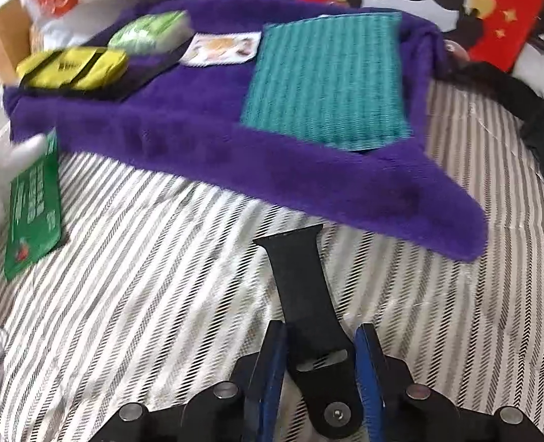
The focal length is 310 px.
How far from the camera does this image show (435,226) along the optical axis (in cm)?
13.0

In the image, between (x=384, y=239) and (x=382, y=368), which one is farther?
(x=384, y=239)

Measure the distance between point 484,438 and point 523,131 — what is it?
24.1 centimetres

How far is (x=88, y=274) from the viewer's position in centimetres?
14.2

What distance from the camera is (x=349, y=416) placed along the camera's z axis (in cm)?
9.9

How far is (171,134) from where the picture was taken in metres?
0.15

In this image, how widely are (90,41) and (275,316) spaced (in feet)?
1.10

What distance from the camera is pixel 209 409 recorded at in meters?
0.07

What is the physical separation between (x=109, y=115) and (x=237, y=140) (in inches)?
3.48

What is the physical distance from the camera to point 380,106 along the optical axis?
0.13m

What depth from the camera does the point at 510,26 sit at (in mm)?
174

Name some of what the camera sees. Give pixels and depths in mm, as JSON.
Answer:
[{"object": "black watch strap", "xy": [308, 293], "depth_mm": 128}]

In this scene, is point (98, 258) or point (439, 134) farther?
point (439, 134)

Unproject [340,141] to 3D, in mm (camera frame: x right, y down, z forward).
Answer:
(31, -38, 141)

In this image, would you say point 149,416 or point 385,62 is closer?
point 149,416

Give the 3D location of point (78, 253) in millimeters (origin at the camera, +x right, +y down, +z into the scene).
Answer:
(-109, 15, 150)

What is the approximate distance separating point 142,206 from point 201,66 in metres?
0.14

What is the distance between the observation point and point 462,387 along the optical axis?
99mm
